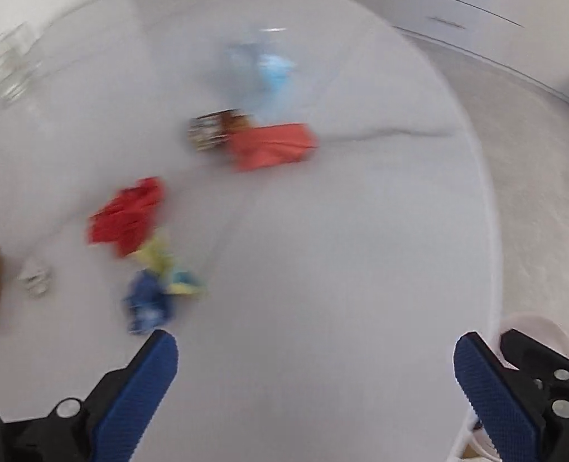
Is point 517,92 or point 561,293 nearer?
point 561,293

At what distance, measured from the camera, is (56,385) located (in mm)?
236

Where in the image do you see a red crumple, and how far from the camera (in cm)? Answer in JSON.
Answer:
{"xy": [129, 216], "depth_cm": 26.9}

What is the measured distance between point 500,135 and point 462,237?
4.590 feet

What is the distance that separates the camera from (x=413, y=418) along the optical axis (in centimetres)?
21.2

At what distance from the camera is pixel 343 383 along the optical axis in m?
0.230

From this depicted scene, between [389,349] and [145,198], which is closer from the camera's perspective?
[389,349]

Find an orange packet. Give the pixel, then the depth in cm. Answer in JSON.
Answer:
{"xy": [271, 147], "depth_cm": 29.9}

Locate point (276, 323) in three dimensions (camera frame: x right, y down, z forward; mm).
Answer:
(-7, 70, 255)

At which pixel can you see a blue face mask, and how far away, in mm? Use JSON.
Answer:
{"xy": [266, 71], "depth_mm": 311}

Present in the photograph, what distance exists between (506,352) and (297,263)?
0.175 meters

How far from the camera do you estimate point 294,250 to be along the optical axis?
11.10 inches

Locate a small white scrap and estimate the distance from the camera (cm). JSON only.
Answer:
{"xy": [37, 275], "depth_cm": 27.1}

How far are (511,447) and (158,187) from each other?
0.314 metres

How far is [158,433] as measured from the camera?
8.60 inches

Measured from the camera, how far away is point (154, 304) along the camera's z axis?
246 mm

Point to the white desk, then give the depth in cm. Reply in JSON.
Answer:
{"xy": [322, 300], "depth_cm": 26.0}

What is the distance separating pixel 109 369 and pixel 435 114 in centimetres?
41.6

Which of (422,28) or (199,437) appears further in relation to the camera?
(422,28)

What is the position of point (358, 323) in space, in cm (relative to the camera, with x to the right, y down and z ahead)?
(5.6, 7.0, 25.0)

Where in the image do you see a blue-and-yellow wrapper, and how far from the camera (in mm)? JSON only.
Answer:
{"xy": [157, 292], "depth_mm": 238}

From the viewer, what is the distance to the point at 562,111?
1401 millimetres

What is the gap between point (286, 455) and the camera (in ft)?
0.682
